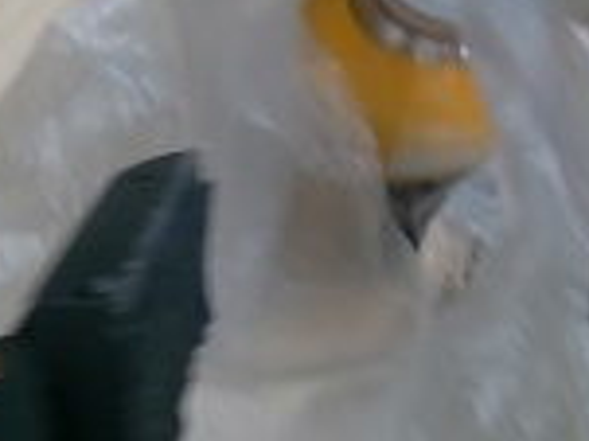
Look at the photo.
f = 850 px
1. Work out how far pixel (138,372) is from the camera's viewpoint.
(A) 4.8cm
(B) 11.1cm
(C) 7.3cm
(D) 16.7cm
(C)
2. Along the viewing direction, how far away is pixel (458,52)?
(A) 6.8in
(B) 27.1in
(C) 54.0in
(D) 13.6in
(A)
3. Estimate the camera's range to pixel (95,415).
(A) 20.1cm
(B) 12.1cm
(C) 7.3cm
(C)
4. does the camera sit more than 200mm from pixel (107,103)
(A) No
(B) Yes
(B)
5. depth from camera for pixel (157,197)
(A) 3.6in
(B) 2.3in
(A)
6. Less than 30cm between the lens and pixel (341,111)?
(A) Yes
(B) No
(A)
